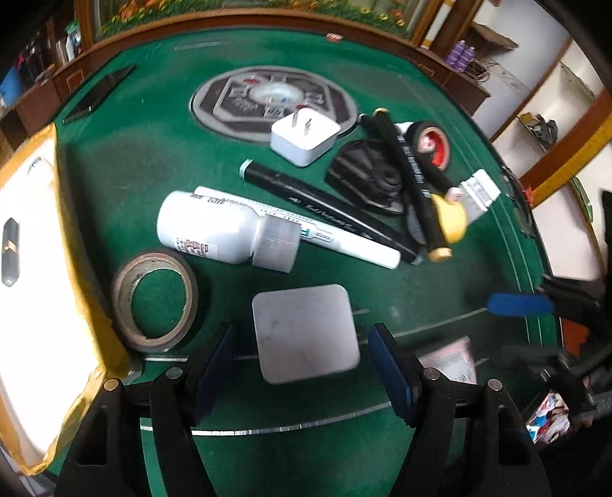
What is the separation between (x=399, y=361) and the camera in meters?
0.081

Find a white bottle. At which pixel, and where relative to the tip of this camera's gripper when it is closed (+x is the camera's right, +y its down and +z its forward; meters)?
[226, 231], offset (-0.038, -0.051, -0.018)

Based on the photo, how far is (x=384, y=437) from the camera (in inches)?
4.51

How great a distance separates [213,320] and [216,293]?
0.016 meters

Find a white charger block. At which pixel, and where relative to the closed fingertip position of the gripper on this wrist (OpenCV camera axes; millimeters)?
(305,139), offset (2, -126, 25)

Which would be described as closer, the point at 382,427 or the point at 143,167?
the point at 382,427

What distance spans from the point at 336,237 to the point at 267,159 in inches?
3.48

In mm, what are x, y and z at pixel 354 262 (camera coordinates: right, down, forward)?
(34, -1, 154)

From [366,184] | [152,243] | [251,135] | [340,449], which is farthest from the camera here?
[251,135]

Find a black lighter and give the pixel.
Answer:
(10, 251)

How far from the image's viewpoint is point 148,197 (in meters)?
0.143

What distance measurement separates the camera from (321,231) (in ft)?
0.468

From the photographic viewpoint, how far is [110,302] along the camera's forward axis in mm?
97

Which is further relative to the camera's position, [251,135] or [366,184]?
[251,135]

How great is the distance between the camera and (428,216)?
13.7 cm

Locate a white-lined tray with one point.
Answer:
(34,275)

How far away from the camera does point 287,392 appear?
0.386 ft

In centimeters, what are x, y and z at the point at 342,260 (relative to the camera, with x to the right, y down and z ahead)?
(2.6, -0.2, 15.3)

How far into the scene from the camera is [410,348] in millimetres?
140

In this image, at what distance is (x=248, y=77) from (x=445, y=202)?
0.890ft

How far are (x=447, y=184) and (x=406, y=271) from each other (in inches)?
2.82
